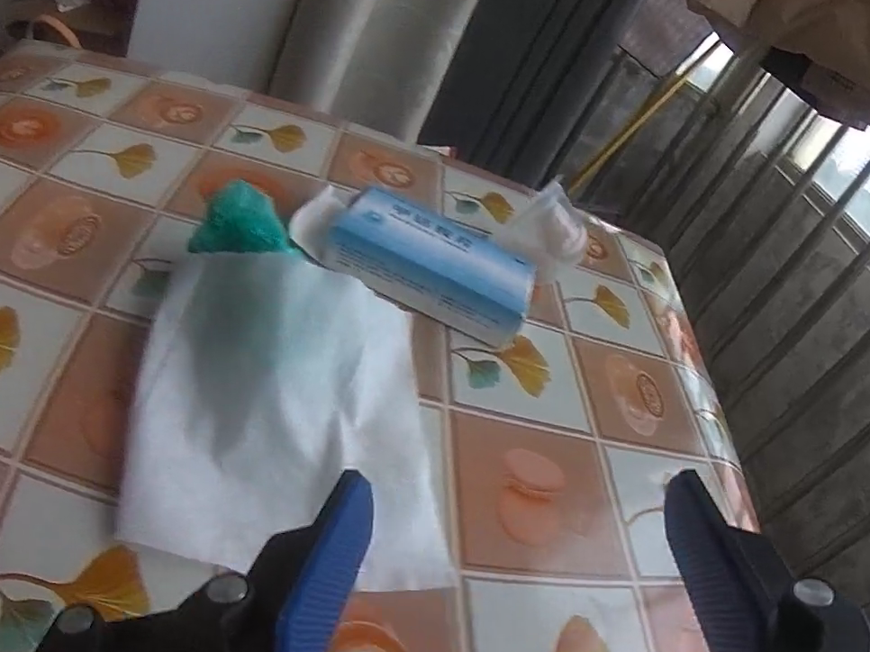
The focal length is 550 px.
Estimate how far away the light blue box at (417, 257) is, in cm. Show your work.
True span ≈ 13.0 cm
Opposite edges: (336, 219), (527, 309)
Apparent span = √((527 - 336)² + (309 - 219)²) = 211 px
Depth = focal length · true span / apparent span = 550 · 13.0 / 211 = 33.9 cm
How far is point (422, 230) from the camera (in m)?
0.35
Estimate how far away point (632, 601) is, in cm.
25.8
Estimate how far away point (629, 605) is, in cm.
25.4
